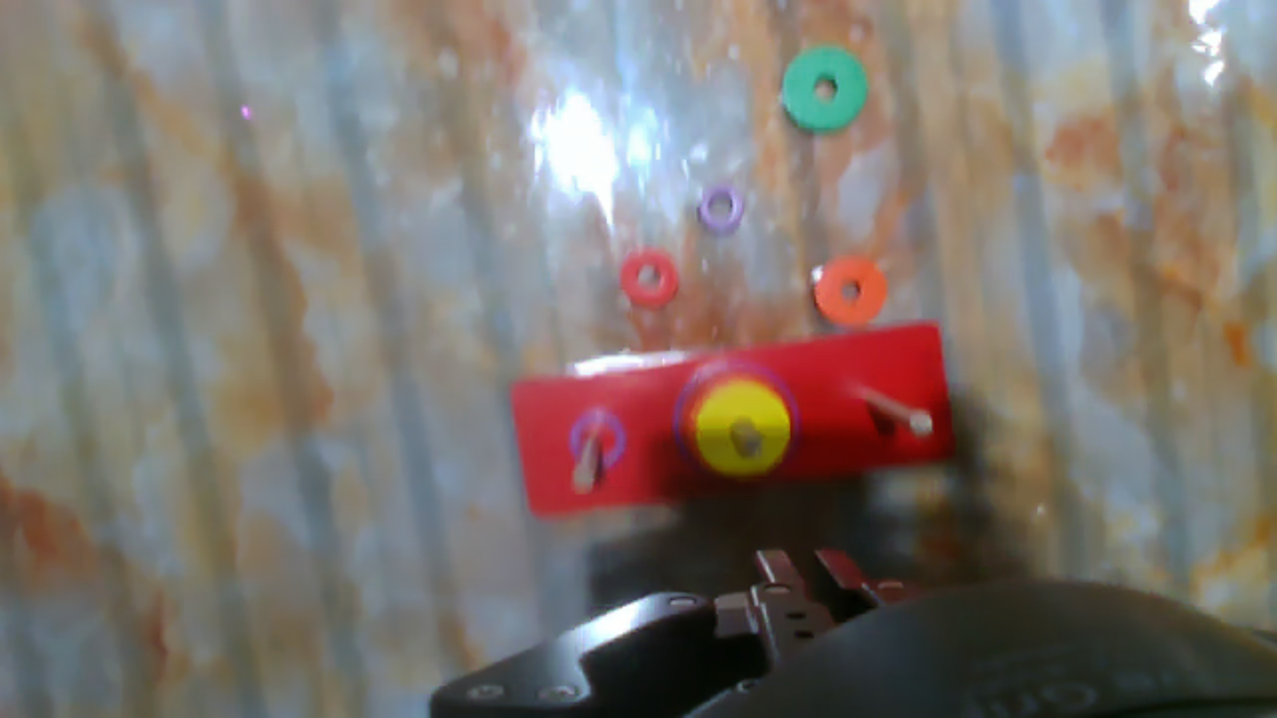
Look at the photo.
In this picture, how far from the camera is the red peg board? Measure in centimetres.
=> It's 37.8 cm away.
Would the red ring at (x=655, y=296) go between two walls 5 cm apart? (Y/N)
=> Y
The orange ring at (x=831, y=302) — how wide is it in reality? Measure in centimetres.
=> Roughly 2.9 cm.
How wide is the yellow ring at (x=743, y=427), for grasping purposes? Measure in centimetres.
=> It's about 3.7 cm across.
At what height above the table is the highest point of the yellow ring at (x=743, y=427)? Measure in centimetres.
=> Its top is 5.0 cm up.
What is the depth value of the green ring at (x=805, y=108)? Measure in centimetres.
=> Roughly 37.1 cm.
